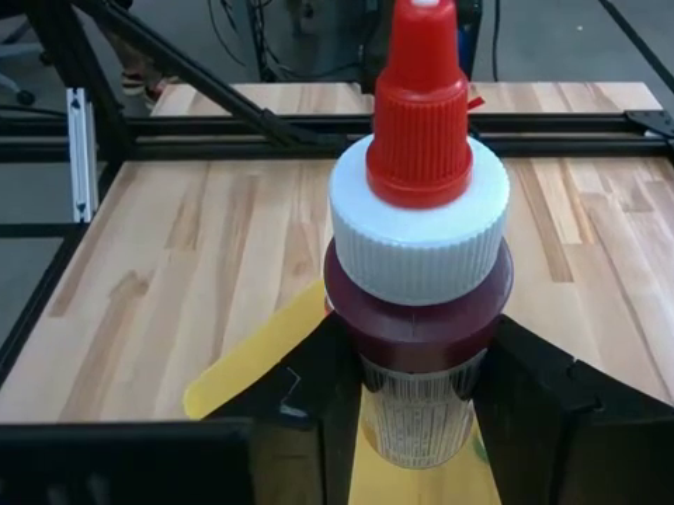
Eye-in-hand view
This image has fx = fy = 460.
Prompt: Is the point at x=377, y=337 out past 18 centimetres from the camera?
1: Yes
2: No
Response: 2

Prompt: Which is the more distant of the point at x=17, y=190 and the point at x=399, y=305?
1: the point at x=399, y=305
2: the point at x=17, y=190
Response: 2

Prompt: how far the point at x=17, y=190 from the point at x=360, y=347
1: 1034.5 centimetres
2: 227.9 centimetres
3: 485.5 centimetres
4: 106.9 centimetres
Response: 2

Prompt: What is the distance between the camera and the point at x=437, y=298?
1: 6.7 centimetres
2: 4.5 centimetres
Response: 1

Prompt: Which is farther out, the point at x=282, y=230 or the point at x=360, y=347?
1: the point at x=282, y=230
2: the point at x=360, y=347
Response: 1

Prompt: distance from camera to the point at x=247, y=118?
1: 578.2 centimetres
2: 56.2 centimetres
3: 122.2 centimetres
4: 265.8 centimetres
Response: 2

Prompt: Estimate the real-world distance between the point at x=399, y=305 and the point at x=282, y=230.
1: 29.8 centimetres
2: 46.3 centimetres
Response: 2

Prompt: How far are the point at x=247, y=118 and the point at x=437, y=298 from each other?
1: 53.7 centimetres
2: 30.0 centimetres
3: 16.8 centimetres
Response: 1

